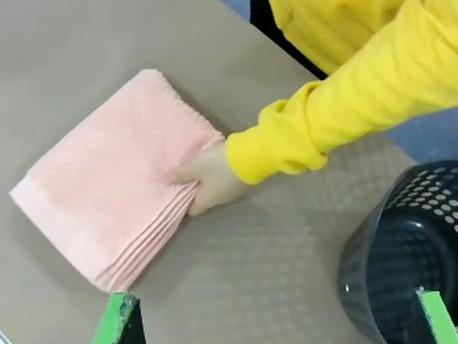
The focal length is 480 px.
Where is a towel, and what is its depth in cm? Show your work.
Pixel: (100, 197)
Edges: (58, 249), (195, 112)
Size in pixels = √((195 − 58)² + (249 − 112)²) = 194 px
Actual size ≈ 25.8 cm
Depth = focal length × actual size / size in pixels = 480 × 25.8 / 194 = 63.8 cm
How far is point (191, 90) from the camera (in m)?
0.699
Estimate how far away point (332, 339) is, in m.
0.633
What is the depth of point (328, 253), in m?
0.661
